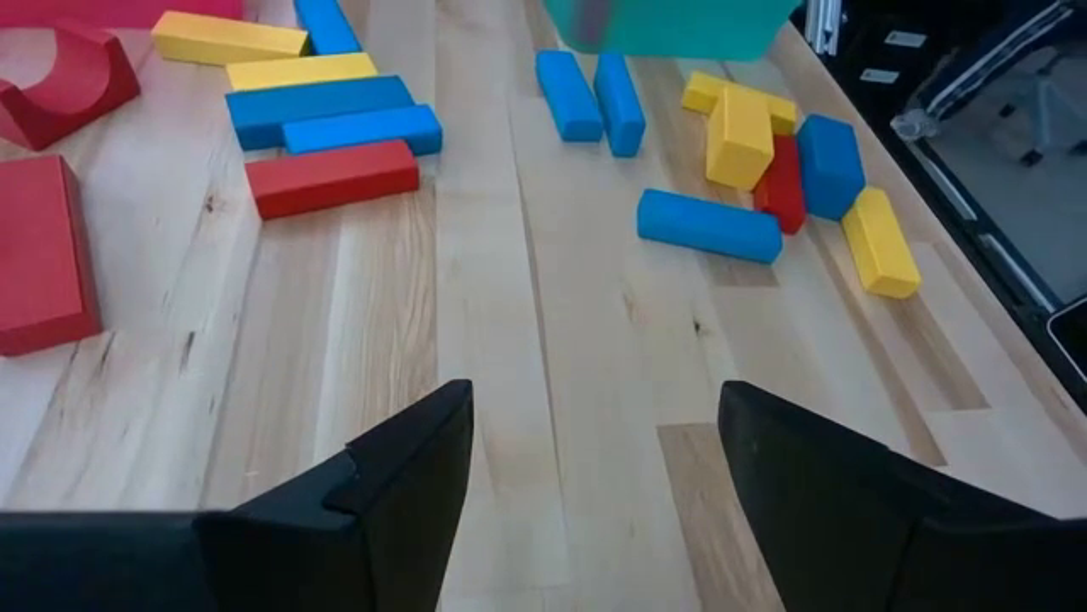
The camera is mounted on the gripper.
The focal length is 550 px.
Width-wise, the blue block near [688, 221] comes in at 0.03 m.
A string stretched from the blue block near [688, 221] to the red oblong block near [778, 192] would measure 0.07 m.
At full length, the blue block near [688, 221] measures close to 0.08 m.
